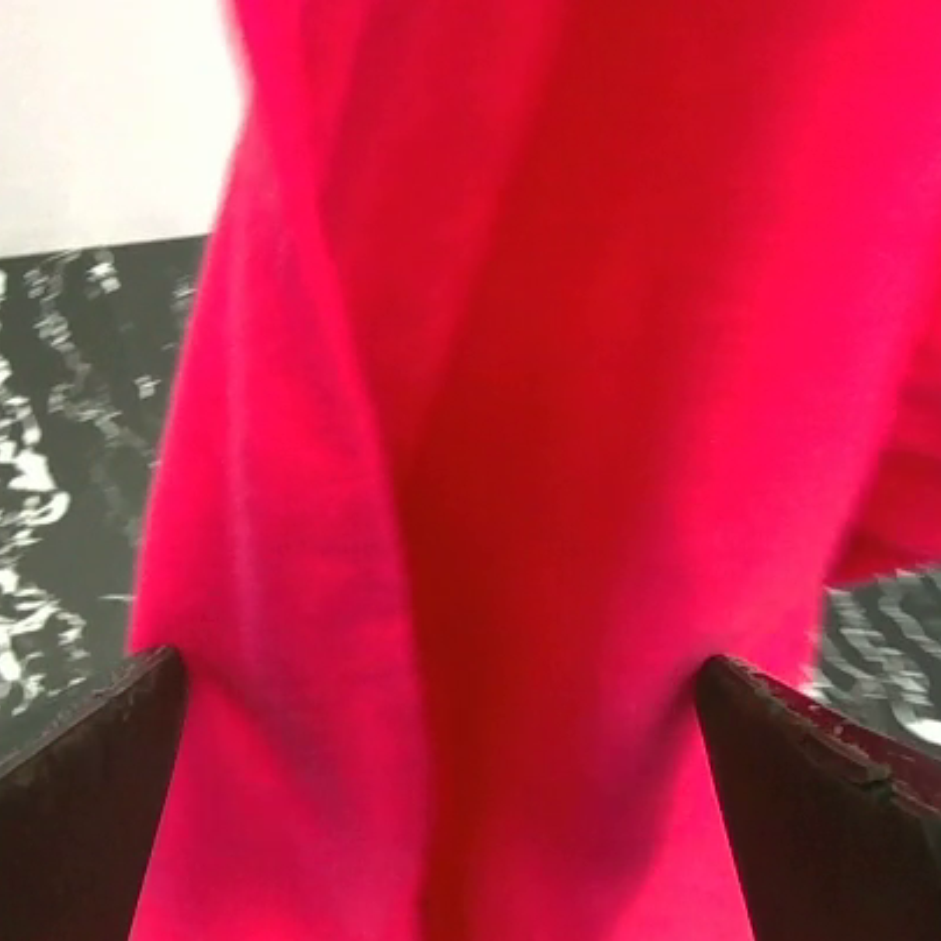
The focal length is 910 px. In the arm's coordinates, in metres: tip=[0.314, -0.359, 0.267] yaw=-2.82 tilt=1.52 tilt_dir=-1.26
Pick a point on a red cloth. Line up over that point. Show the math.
Red cloth: pixel (623, 324)
Going straight down, the gripper lands at: (441, 685)
Offset right in the image ≈ 0.017 m
Offset up in the image ≈ 0.029 m
Image right, in the arm's axes = (cos(yaw), sin(yaw)) = (cos(-2.82), sin(-2.82)) = (-0.949, -0.316)
Image up, in the arm's axes = (-sin(yaw), cos(yaw)) = (0.316, -0.949)
Move = offset right × image right + offset up × image up = 0.017 × (-0.949, -0.316) + 0.029 × (0.316, -0.949) = (-0.007, -0.033) m
Goal = tip + move = (0.314, -0.359) + (-0.007, -0.033) = (0.307, -0.392) m
Distance to move = √((-0.007)² + (-0.033)²) = 0.034 m
Lined up already (within 0.02 m)? 0.034 ≥ 0.02, so no
